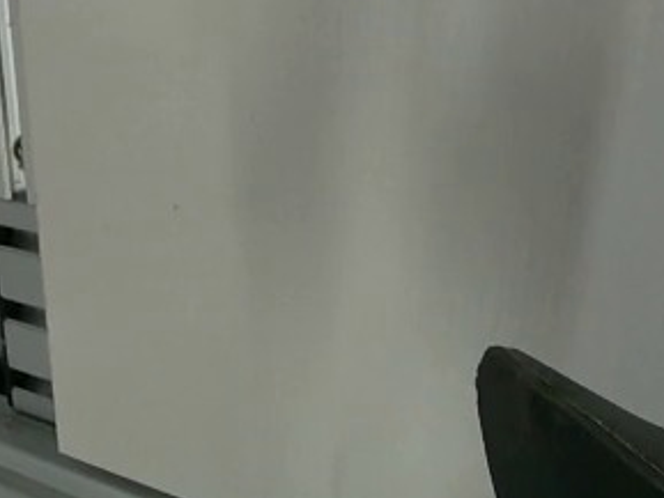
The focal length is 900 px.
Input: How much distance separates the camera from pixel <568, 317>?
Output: Around 8.3 inches.
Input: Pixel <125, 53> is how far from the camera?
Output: 9.7 inches or so.
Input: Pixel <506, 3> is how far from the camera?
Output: It's 7.8 inches away.
